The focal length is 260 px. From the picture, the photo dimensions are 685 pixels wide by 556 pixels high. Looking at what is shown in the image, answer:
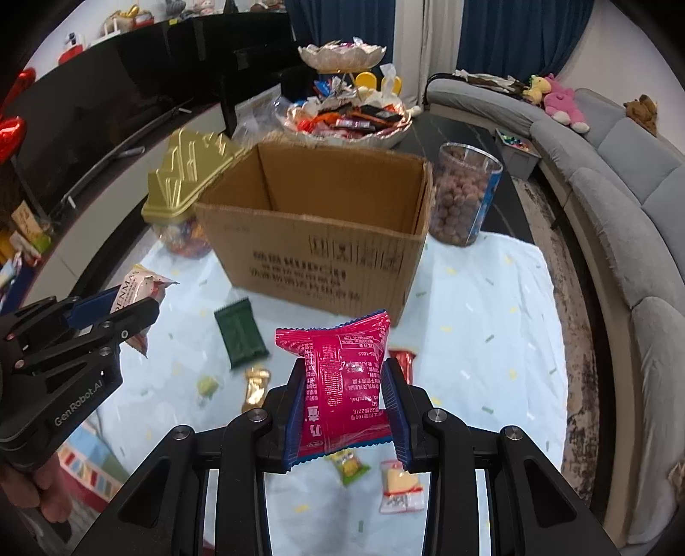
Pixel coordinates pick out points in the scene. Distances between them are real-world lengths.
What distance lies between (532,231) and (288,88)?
1.928m

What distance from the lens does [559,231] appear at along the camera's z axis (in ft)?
3.385

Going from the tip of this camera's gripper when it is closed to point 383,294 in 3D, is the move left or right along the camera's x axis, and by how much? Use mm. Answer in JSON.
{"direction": "right", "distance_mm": 36}

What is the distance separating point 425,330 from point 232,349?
0.777 ft

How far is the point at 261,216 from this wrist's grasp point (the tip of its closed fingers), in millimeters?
155

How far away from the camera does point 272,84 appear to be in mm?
1423

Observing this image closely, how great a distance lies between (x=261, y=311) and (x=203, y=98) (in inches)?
72.21

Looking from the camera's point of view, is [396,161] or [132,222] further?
[132,222]

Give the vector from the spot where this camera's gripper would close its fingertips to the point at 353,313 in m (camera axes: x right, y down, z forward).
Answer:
(0.007, -0.014, 0.184)

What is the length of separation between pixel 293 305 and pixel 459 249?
0.267m

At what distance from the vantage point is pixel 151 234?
42.36 inches

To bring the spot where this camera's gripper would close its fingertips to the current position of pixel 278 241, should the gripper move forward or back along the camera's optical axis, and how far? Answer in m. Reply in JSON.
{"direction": "forward", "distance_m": 0.107}

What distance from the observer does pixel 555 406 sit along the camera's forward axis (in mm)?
239

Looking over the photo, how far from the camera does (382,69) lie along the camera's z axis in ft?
1.940

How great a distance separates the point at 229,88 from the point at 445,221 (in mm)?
1739

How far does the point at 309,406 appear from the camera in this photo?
0.325ft

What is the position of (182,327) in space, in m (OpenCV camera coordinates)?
(-0.231, 0.047, 0.318)

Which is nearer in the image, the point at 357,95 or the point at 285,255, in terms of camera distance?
the point at 285,255

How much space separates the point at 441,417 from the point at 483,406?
243 mm

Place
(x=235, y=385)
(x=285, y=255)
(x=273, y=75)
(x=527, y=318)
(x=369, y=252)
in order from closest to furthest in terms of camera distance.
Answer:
1. (x=369, y=252)
2. (x=285, y=255)
3. (x=235, y=385)
4. (x=527, y=318)
5. (x=273, y=75)

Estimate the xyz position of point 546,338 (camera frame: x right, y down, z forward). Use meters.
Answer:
(0.285, 0.063, 0.295)

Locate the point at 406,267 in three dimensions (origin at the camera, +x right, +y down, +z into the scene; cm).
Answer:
(5.1, -2.3, 21.8)

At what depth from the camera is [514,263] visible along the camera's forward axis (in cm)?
36.7

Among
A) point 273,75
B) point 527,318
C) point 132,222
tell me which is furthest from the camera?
point 273,75

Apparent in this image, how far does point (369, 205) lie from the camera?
347 millimetres

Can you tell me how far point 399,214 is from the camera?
1.131 ft

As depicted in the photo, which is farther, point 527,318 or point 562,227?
point 562,227
